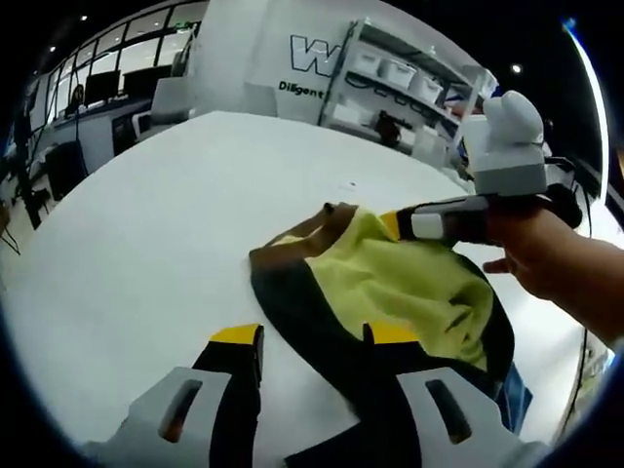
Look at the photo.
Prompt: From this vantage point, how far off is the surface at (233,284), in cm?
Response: About 14.7 cm from the camera.

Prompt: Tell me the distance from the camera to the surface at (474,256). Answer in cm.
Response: Looks like 29.3 cm.

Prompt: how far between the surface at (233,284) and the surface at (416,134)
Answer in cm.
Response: About 199.8 cm, straight-line.

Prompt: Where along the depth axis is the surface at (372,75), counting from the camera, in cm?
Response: Somewhere near 142.3 cm.

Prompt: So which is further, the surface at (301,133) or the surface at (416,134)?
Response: I think the surface at (416,134).

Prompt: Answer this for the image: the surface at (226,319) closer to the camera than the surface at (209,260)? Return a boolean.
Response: true

